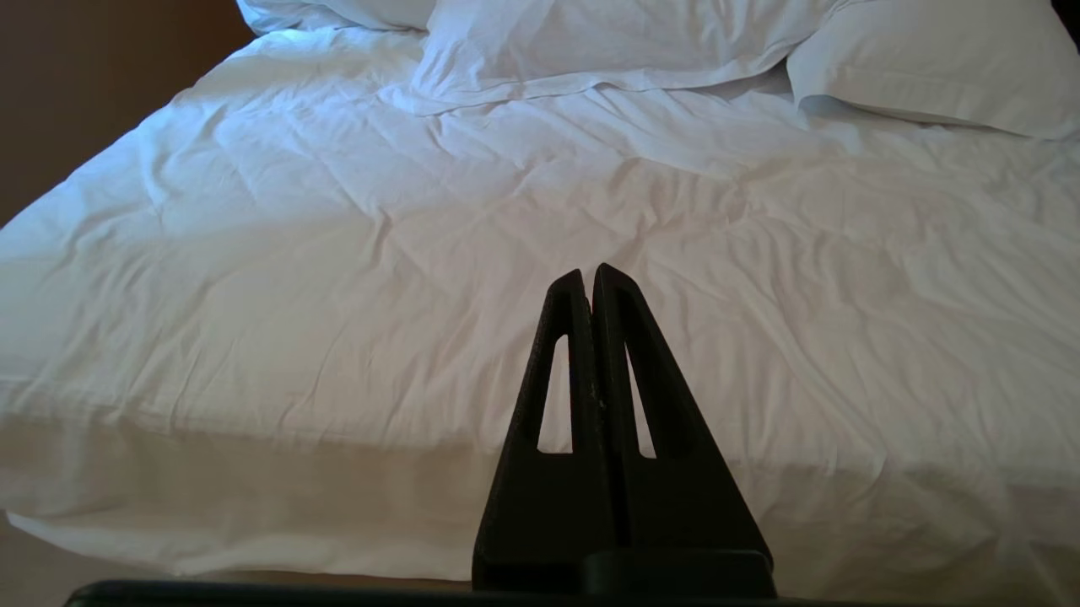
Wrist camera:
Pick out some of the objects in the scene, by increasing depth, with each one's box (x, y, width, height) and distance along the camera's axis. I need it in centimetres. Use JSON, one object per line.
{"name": "white pillow", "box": [787, 0, 293, 138], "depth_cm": 79.2}
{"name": "white pillow", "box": [384, 0, 452, 114], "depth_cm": 93.6}

